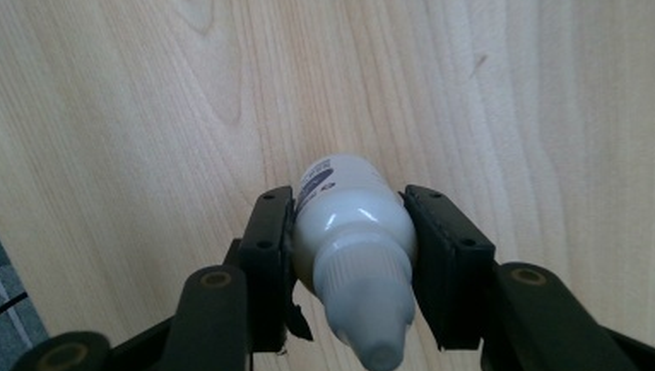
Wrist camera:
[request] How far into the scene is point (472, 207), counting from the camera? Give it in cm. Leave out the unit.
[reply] 16
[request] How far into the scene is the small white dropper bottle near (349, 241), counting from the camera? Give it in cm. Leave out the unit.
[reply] 7
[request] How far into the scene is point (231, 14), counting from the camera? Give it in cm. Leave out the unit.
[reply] 14
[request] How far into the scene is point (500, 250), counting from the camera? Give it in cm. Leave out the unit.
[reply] 17
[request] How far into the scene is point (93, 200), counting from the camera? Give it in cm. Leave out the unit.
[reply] 16
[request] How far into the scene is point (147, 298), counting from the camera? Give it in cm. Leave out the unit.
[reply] 17
